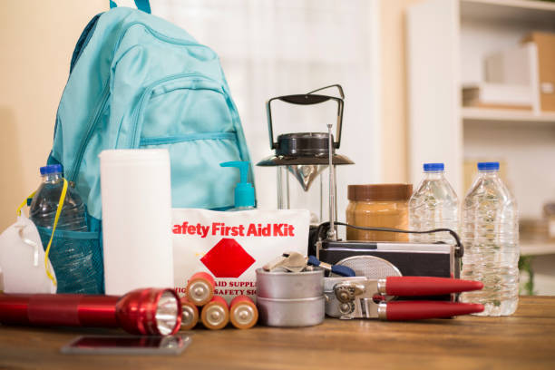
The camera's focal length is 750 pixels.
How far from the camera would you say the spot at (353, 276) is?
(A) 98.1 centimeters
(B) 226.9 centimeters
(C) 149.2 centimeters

A

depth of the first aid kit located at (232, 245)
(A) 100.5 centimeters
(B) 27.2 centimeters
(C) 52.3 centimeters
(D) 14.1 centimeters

A

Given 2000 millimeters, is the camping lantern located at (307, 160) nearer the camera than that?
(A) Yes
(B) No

A

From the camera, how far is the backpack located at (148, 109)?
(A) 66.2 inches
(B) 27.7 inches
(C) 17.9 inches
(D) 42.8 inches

D

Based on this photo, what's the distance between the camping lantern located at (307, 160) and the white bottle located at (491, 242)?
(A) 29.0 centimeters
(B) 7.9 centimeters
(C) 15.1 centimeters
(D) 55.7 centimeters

A

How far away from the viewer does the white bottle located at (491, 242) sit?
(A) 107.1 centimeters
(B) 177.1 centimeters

A

